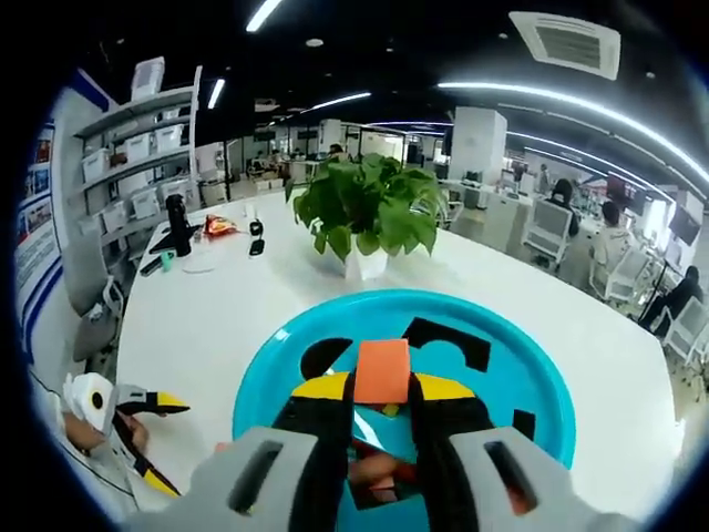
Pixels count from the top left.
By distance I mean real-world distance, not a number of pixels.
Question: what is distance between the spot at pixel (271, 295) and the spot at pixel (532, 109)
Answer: Approx. 525.1 cm

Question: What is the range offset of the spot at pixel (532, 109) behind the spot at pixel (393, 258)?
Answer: Approx. 224.1 cm

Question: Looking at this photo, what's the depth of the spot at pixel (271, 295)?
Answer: Approx. 49.6 cm

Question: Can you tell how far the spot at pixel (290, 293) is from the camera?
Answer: Approx. 51.0 cm

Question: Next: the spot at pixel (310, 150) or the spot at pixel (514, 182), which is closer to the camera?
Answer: The spot at pixel (514, 182)

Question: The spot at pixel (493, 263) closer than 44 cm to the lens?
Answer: No

